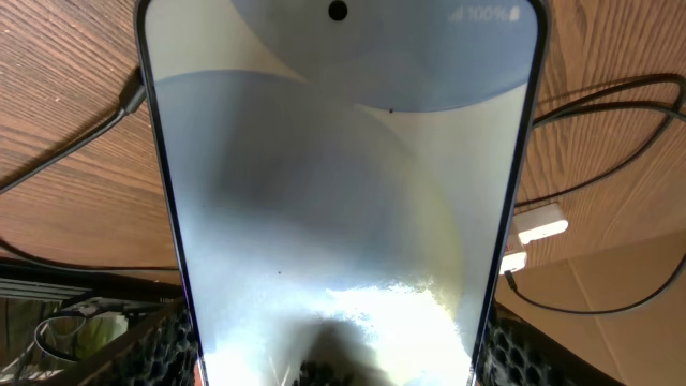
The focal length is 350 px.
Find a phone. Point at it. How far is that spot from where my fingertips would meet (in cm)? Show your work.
Where the fingertips would meet: at (340, 316), depth: about 9.5 cm
Phone: at (341, 107), depth: about 6.8 cm
Ahead = object depth - fingertip depth = 6.8 - 9.5 = -2.7 cm
Right of the fingertips: about 0.0 cm
Down from the fingertips: about -5.0 cm
Distance = sqrt(ahead^2 + right^2 + down^2) = sqrt((-2.7)^2 + 0.0^2 + (-5.0)^2) = 5.7 cm
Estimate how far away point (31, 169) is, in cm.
21.8
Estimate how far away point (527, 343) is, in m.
0.069
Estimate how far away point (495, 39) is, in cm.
6.1
